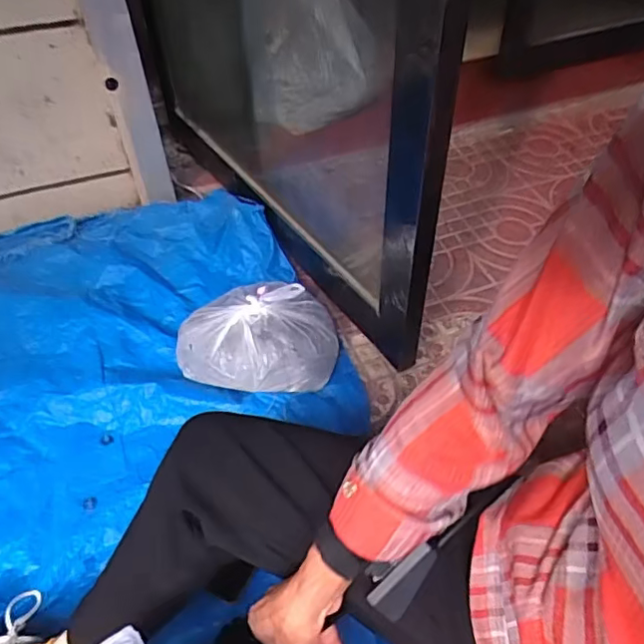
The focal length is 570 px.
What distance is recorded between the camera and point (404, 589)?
451mm

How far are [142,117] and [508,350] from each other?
109.9 centimetres

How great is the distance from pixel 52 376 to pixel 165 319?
0.22 meters

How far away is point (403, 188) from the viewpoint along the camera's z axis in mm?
947

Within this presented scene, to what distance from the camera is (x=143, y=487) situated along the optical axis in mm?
885

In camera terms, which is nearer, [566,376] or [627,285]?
[627,285]

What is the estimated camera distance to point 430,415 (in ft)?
1.29

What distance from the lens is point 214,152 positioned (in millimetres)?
1285

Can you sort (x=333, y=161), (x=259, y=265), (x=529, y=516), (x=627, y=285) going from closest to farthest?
(x=627, y=285) < (x=529, y=516) < (x=259, y=265) < (x=333, y=161)

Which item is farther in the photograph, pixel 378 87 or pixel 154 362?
pixel 378 87

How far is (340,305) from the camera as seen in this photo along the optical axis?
3.760 ft

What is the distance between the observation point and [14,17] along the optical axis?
3.256 feet

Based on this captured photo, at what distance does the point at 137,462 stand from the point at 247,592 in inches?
11.35

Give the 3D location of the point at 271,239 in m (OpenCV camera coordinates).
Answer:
(-0.101, -0.165, 1.154)

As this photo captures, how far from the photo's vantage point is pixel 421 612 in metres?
0.46

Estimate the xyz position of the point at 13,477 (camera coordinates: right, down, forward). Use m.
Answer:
(-0.481, 0.242, 0.896)

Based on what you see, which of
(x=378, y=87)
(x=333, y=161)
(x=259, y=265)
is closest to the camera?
(x=259, y=265)

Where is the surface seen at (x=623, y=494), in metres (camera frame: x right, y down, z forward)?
(0.120, 0.069, 0.228)

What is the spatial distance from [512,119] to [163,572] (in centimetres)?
157.4

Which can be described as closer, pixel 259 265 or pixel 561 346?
pixel 561 346

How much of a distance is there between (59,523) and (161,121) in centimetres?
116.5

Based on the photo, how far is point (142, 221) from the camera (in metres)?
1.26

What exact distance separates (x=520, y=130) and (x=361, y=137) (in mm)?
466
